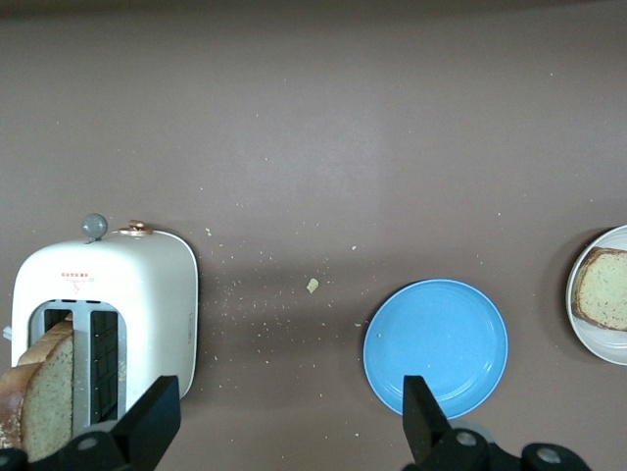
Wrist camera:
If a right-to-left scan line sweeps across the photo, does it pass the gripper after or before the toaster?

before

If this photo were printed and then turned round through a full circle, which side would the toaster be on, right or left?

left

